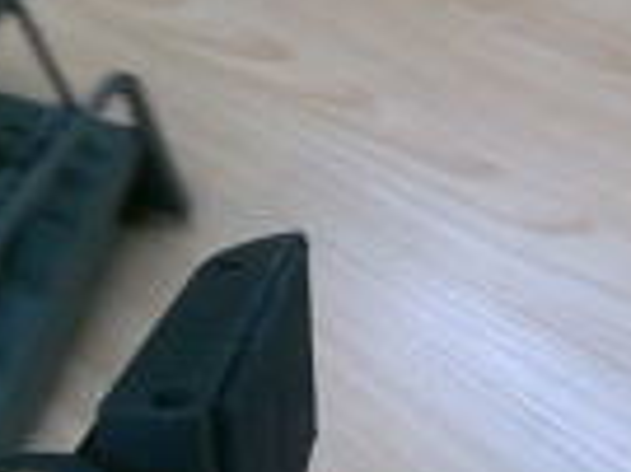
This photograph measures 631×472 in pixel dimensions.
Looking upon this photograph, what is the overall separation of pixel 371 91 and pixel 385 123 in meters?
0.015

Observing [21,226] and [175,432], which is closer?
[175,432]

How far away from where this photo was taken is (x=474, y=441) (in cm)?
24.3

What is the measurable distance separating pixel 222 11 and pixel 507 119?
0.109 meters

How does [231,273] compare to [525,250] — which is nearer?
[231,273]

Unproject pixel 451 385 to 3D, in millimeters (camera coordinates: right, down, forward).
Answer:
(35, 38, 253)

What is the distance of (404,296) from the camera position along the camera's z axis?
0.271m

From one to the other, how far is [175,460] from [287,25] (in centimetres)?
28.1

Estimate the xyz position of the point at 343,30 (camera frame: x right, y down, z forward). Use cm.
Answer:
(1.1, -6.7, 33.7)

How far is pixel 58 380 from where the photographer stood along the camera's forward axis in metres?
0.275

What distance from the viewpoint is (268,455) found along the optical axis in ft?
0.285

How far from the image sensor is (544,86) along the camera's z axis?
0.307 meters

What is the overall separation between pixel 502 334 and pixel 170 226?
101 millimetres

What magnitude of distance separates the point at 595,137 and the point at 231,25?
12.9cm

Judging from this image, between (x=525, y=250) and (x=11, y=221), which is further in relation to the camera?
(x=525, y=250)

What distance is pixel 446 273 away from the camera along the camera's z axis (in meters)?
0.273

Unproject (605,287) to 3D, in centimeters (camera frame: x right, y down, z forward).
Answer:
(7.7, 1.3, 26.1)

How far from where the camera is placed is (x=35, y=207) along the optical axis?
263 mm

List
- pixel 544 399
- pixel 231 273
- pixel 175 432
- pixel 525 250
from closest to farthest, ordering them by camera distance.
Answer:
pixel 175 432
pixel 231 273
pixel 544 399
pixel 525 250

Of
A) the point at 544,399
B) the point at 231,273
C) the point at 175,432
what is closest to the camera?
the point at 175,432

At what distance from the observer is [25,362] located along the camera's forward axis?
25.3 centimetres

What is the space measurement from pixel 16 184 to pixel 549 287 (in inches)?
5.30

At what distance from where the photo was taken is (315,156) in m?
0.306
